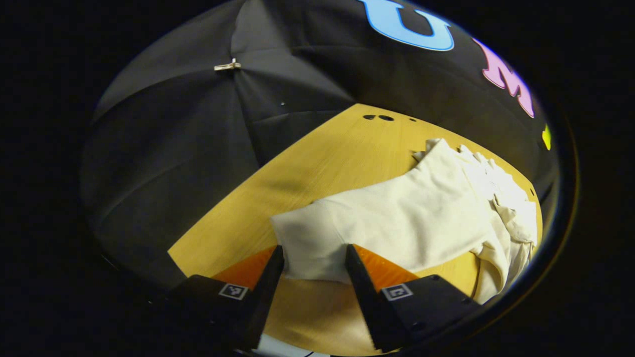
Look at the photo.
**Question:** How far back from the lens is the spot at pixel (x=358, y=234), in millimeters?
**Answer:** 151

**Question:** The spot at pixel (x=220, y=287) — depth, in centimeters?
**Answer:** 5.4

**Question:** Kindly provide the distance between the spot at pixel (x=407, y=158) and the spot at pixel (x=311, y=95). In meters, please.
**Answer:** 0.445

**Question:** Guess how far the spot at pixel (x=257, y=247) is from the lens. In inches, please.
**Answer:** 5.8

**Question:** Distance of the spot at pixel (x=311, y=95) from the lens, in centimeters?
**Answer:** 52.9

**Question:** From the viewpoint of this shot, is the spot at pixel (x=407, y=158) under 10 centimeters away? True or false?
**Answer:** false

